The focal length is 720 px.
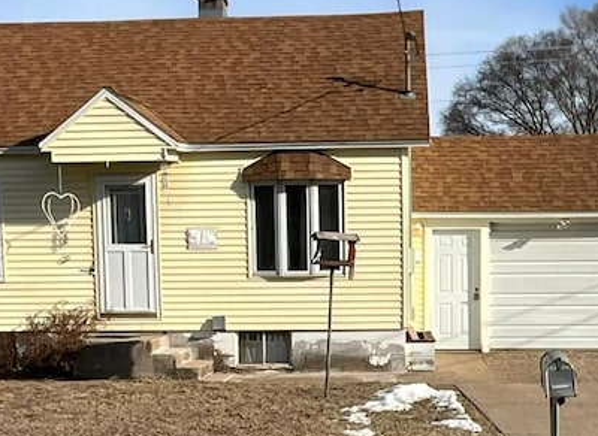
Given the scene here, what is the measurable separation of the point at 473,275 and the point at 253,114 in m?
4.48

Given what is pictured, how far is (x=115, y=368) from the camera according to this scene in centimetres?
1000

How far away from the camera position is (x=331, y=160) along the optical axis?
1037 cm

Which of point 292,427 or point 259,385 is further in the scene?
point 259,385

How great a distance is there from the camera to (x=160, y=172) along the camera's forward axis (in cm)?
1078

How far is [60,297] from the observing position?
10875mm

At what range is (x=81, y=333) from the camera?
34.2 ft

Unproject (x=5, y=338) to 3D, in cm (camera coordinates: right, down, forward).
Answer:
(-429, 177, 1085)

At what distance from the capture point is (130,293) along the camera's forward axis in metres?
10.8

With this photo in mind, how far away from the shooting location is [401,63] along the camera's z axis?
11823mm

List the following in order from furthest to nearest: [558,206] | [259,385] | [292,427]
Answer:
[558,206]
[259,385]
[292,427]

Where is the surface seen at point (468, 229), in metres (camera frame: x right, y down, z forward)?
(2.82, 0.19, 11.92)

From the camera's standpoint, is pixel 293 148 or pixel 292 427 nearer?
pixel 292 427

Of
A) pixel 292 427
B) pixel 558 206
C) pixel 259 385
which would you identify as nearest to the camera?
pixel 292 427

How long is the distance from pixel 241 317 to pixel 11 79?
553cm

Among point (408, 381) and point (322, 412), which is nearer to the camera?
point (322, 412)

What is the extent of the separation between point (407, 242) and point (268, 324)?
2.36m

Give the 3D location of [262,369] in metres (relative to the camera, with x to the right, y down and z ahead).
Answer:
(-0.54, 2.23, 10.64)

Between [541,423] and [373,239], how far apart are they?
3.97 meters

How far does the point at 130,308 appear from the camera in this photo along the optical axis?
10789mm

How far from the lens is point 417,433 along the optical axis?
22.6 feet

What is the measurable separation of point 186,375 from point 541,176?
681 cm

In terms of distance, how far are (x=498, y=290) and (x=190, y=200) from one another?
5293mm
